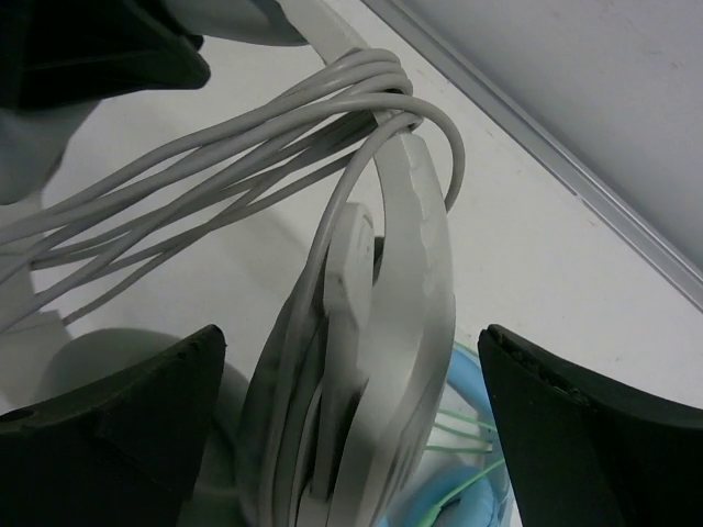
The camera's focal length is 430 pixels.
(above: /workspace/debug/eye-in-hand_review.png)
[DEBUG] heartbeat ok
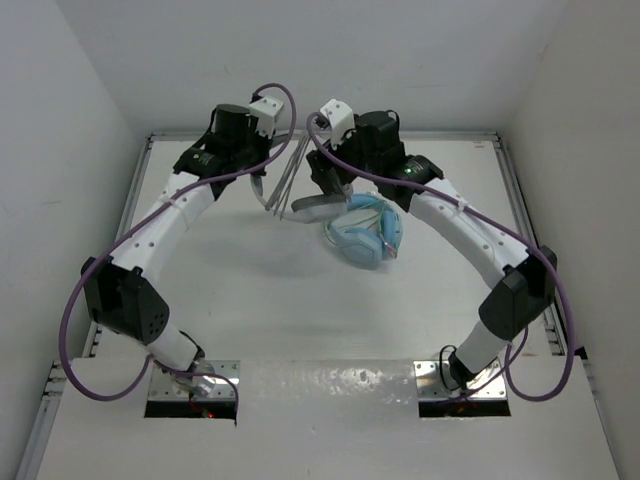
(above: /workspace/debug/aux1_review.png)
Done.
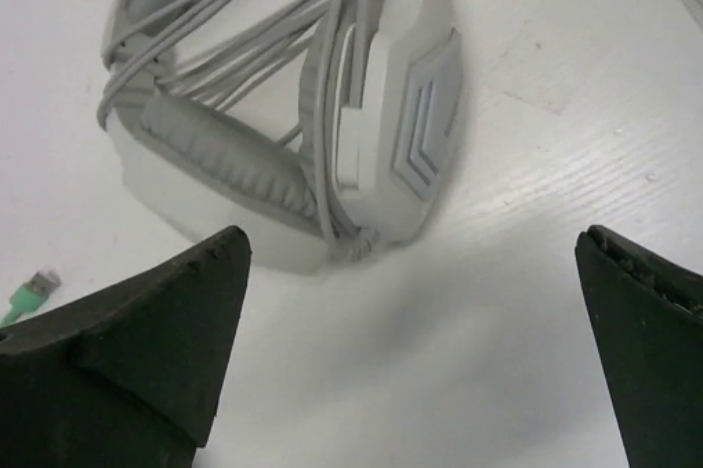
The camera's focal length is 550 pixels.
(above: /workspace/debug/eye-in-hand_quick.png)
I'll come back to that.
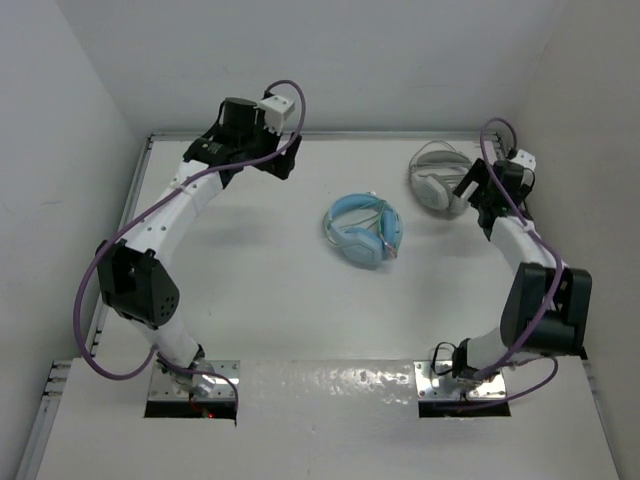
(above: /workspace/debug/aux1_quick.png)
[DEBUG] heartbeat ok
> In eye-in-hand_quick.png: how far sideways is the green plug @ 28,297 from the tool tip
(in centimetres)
23.4 centimetres to the left
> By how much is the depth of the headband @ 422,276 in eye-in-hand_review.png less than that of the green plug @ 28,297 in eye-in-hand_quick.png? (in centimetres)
20.5 centimetres
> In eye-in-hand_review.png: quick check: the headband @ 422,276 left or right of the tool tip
right
